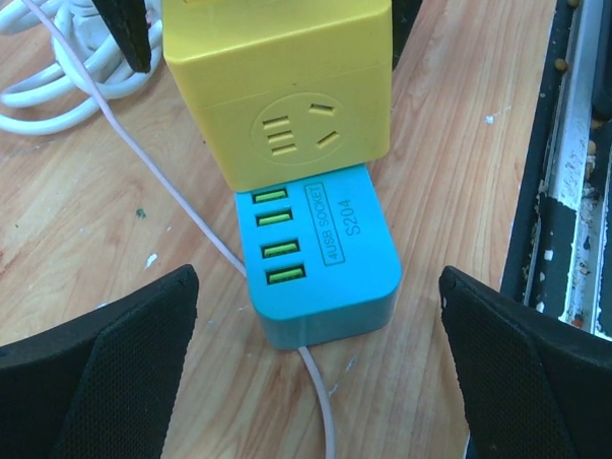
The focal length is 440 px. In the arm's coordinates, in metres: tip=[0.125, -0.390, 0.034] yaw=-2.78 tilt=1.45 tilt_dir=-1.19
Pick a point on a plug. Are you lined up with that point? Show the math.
Plug: at (322, 260)
Going straight down, the gripper lands at: (317, 274)
Offset right in the image ≈ 0.003 m
Offset up in the image ≈ 0.000 m
Image right, in the arm's axes = (cos(yaw), sin(yaw)) = (cos(-2.78), sin(-2.78)) = (-0.935, -0.354)
Image up, in the arm's axes = (-sin(yaw), cos(yaw)) = (0.354, -0.935)
Move = offset right × image right + offset up × image up = 0.003 × (-0.935, -0.354) + 0.000 × (0.354, -0.935) = (-0.003, -0.001) m
Target = tip + move = (0.125, -0.390) + (-0.003, -0.001) = (0.122, -0.391) m
Length of the move = √((-0.003)² + (-0.001)²) = 0.003 m
Lined up (within 0.02 m)? 0.003 < 0.02, so yes
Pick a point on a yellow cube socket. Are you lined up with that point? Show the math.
Yellow cube socket: at (277, 37)
Going straight down, the gripper lands at: (317, 274)
Offset right in the image ≈ -0.001 m
Offset up in the image ≈ 0.029 m
Image right, in the arm's axes = (cos(yaw), sin(yaw)) = (cos(-2.78), sin(-2.78)) = (-0.935, -0.354)
Image up, in the arm's axes = (-sin(yaw), cos(yaw)) = (0.354, -0.935)
Move = offset right × image right + offset up × image up = -0.001 × (-0.935, -0.354) + 0.029 × (0.354, -0.935) = (0.011, -0.027) m
Target = tip + move = (0.125, -0.390) + (0.011, -0.027) = (0.136, -0.417) m
Length of the move = √(0.011² + (-0.027)²) = 0.029 m
Lined up (within 0.02 m)? 0.029 ≥ 0.02, so no
